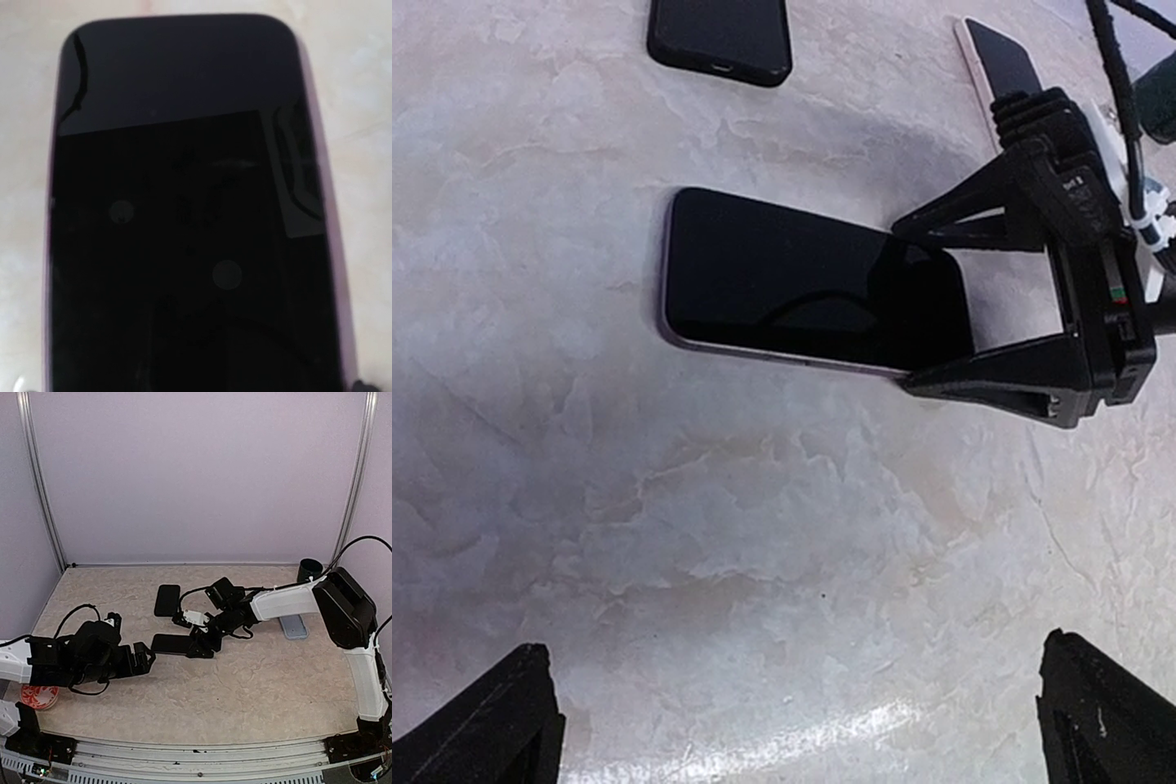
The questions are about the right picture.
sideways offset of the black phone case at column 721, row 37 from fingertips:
3.5 centimetres left
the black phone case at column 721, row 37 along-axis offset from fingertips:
24.1 centimetres
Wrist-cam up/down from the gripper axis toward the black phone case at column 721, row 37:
up
